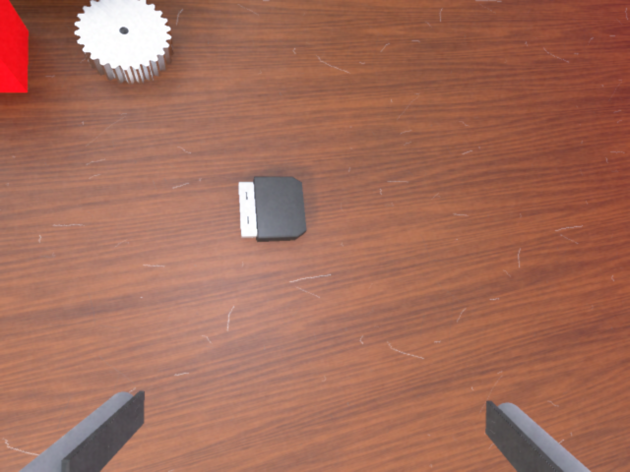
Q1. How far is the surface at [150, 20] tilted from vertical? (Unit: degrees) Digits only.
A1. 90

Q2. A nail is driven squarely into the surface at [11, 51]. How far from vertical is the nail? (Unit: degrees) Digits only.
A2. 90

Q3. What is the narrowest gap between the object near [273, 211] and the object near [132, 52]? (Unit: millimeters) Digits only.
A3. 87

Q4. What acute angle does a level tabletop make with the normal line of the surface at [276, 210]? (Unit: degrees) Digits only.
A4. 90

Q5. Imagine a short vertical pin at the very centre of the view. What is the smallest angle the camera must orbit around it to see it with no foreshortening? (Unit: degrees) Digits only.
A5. 71

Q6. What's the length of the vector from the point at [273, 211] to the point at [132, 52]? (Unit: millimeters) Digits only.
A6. 126

